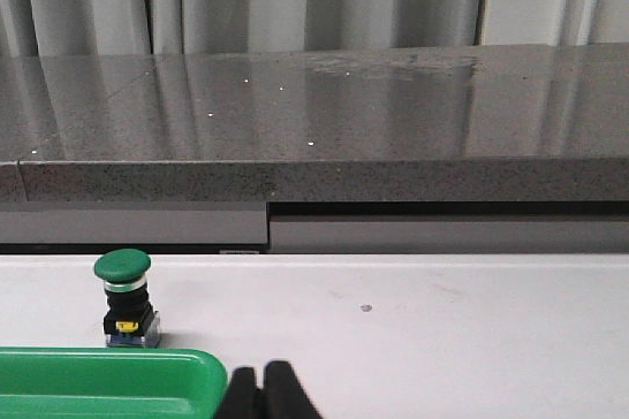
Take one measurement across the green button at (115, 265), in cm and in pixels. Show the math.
Actual size ~ 3.6 cm
Edges: (95, 265), (149, 265)
Size in the image = 149 - 95 = 54 px
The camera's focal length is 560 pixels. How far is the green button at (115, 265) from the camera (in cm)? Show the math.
Distance = focal length * actual size / size in the image = 560 * 3.6 / 54 = 37.3 cm
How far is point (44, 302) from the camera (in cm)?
49.2
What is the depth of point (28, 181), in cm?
52.2
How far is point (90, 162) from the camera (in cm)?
51.0
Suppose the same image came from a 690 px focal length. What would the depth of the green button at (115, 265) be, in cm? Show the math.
Distance = focal length * actual size / size in the image = 690 * 3.6 / 54 = 46.0 cm
